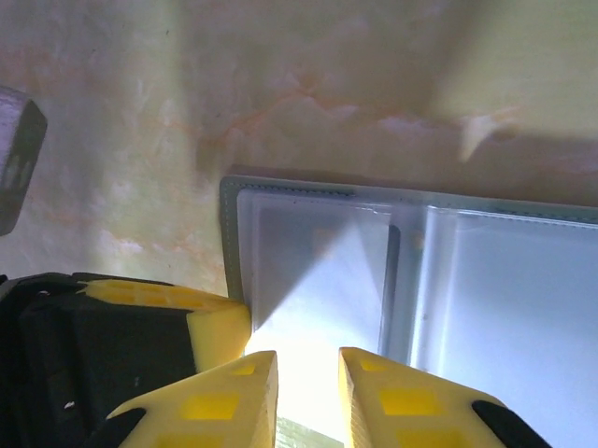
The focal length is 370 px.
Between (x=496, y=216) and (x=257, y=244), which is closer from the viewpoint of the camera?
(x=496, y=216)

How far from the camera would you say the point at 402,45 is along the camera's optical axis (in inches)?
4.48

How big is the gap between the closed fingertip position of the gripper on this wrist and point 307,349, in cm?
5.5

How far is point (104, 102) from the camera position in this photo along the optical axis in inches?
7.22

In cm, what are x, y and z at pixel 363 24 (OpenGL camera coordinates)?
(2.0, 6.5, -11.8)

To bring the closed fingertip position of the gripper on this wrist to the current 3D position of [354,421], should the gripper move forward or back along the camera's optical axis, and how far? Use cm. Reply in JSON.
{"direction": "back", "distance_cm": 2.3}

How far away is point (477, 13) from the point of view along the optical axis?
103 mm

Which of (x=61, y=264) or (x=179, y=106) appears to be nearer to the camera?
(x=179, y=106)

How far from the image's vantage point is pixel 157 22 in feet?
0.516

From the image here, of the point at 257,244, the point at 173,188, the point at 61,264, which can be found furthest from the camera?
the point at 61,264

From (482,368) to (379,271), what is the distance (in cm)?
4.3

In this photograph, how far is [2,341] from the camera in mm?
100

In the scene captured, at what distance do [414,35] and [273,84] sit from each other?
0.053 meters

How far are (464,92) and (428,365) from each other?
0.088 metres

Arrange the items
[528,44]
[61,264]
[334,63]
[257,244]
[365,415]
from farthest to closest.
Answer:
[61,264] → [257,244] → [334,63] → [528,44] → [365,415]

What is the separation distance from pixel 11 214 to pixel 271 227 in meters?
0.086

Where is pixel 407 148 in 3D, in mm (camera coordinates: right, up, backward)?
(35, 25, -119)

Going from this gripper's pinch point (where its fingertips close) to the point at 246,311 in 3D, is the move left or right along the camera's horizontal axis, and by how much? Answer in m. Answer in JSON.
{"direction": "left", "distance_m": 0.025}

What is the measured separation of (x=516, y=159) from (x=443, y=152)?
2.0 centimetres

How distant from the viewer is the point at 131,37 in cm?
16.6

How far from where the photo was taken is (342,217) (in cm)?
12.6

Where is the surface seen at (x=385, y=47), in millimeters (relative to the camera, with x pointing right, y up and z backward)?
(27, 57, -116)

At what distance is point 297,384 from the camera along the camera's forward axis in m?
0.149

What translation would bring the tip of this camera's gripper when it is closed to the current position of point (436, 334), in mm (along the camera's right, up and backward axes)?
(42, 1, -25)

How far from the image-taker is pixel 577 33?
9.4 cm

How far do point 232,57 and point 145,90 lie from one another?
0.170ft

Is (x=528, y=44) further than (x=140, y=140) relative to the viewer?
No
